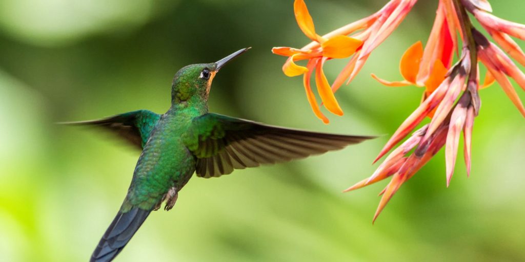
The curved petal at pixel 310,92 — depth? About 39 cm.
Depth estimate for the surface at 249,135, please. About 44 cm.
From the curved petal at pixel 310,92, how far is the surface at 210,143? About 8 cm.
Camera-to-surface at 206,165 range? About 46 cm.
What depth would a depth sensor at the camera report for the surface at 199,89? About 45 cm.
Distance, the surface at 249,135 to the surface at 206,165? About 4 cm.
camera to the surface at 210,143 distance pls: About 46 cm.
